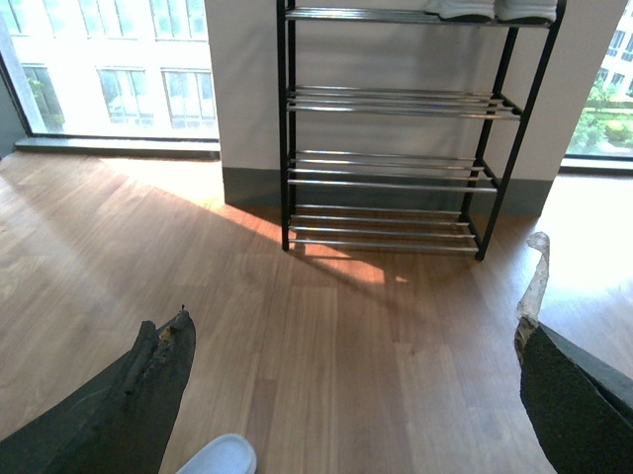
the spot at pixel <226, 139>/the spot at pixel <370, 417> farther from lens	the spot at pixel <226, 139>
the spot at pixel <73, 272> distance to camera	898 millimeters
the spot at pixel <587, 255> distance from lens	987 millimeters
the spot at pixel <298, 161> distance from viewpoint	1132 millimeters
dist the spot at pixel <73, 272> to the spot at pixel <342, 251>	631 millimeters
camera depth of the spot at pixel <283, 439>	598 millimeters
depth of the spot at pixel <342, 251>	990 millimeters
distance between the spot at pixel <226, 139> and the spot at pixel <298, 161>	214 millimeters
